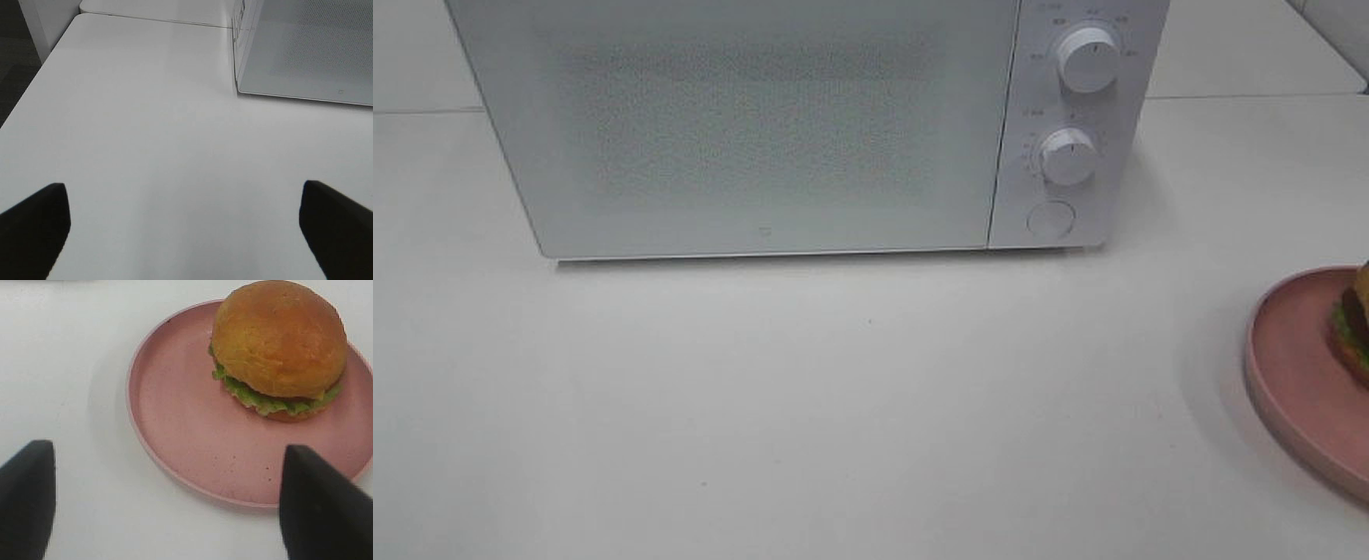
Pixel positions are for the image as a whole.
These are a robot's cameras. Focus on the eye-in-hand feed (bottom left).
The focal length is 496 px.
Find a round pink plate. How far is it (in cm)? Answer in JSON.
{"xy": [182, 410], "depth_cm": 40.5}
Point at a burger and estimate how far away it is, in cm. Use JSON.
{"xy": [281, 349], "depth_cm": 35.3}
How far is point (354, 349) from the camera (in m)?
0.417
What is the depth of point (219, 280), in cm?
52.4
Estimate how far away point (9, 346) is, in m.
0.473
